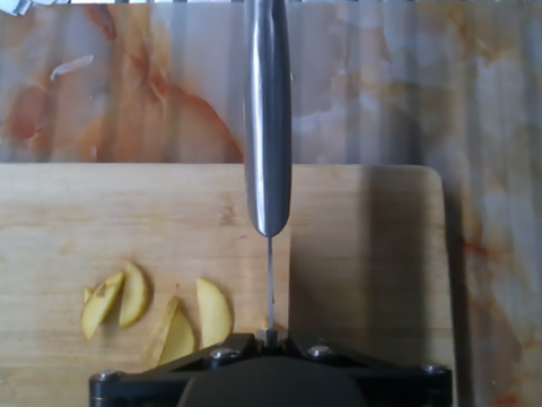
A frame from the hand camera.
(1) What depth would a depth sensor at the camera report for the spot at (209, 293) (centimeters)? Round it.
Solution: 30
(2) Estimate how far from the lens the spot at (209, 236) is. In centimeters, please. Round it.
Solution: 30
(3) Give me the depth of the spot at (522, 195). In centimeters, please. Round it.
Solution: 33
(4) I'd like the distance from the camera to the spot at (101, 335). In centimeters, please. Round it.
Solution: 29
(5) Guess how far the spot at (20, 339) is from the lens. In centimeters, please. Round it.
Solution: 29
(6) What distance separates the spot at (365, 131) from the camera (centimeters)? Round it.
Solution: 34
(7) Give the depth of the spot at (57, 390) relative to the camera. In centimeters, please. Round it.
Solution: 29
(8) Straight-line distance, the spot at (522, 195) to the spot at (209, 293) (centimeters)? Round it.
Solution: 21
